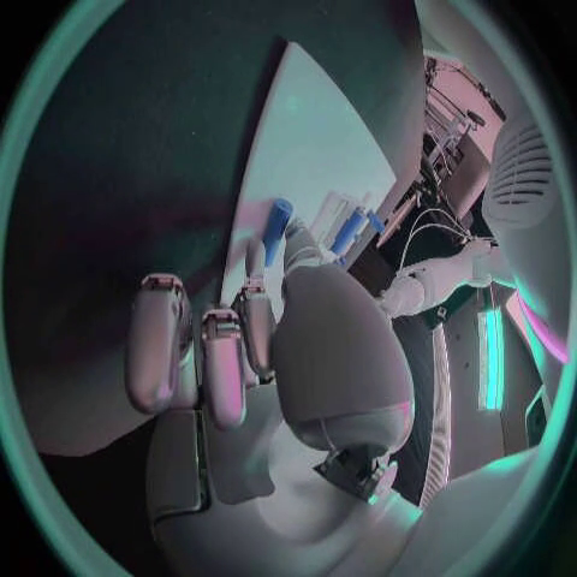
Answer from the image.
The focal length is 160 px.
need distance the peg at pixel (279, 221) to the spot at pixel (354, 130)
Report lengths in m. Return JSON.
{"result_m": 0.100}

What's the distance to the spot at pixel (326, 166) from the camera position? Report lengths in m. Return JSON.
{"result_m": 0.125}

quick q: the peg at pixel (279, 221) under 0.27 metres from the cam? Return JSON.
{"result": true}

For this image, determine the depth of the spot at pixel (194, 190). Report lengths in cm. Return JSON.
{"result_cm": 7.2}

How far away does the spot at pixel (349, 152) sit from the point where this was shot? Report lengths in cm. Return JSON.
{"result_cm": 13.0}

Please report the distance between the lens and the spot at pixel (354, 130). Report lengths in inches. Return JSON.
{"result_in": 4.4}

